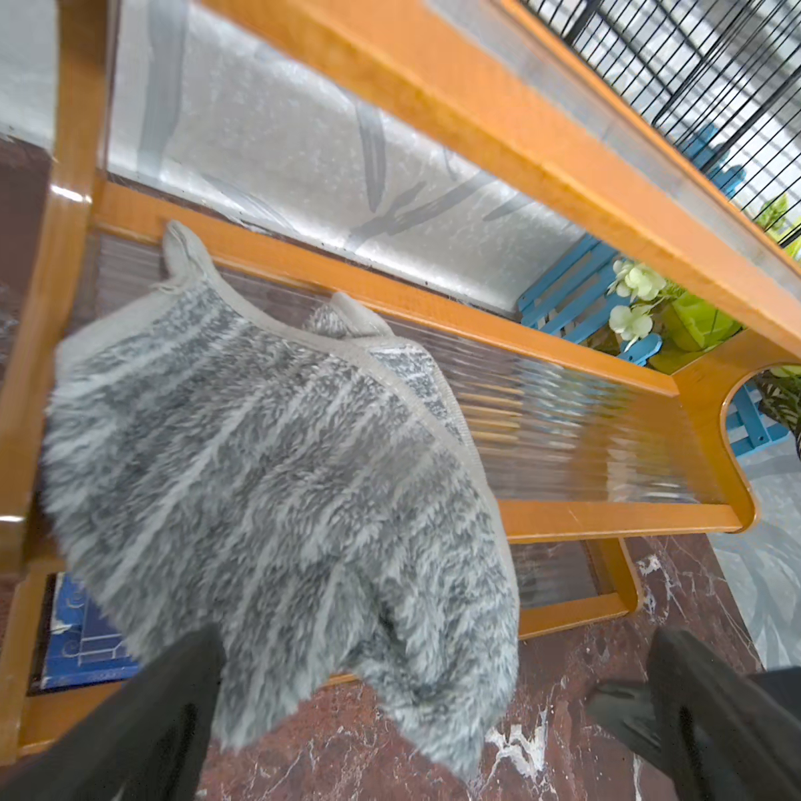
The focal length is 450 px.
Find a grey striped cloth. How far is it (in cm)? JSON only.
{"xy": [270, 498], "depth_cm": 13.8}
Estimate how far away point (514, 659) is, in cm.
17.7
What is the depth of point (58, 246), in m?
0.139
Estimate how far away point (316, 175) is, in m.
0.453
